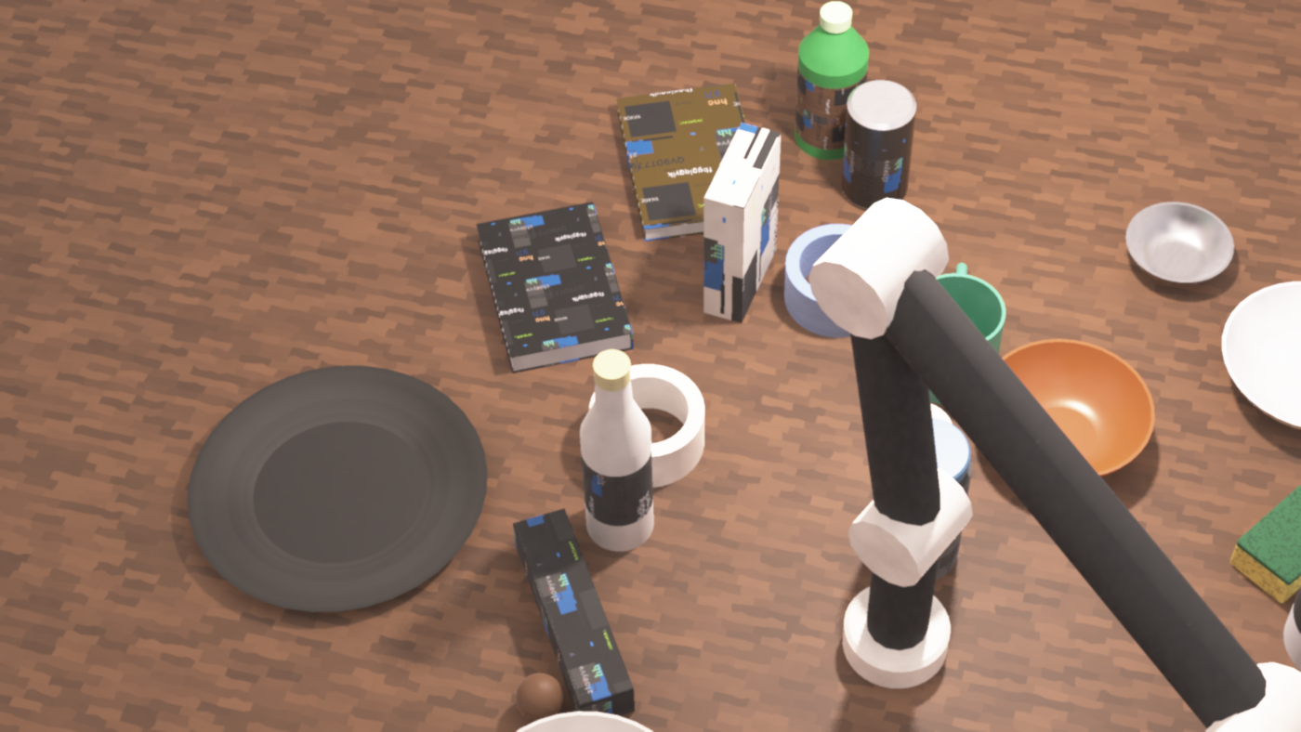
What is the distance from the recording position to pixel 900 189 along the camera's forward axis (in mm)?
2212

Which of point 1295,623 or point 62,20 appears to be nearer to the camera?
point 1295,623

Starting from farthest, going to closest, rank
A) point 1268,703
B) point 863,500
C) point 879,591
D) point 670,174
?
point 670,174 > point 863,500 > point 879,591 > point 1268,703

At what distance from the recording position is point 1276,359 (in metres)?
2.099

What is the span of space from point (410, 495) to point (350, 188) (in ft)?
1.271

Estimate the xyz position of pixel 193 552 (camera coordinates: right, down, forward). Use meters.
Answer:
(-0.405, 0.165, 1.995)

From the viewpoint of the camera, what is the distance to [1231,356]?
6.798 feet

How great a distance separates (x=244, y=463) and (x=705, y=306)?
1.497ft

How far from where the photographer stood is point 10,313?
2167mm

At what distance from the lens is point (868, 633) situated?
1890 mm

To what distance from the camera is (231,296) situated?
217.5cm

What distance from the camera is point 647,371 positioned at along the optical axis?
204.9 cm

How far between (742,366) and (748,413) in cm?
5.6

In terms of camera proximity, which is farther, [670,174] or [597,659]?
[670,174]

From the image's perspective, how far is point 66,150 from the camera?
2.298 meters

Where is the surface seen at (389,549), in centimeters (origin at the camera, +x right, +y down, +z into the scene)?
(-23.0, 16.2, 198.6)

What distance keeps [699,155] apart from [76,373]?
64.2 cm
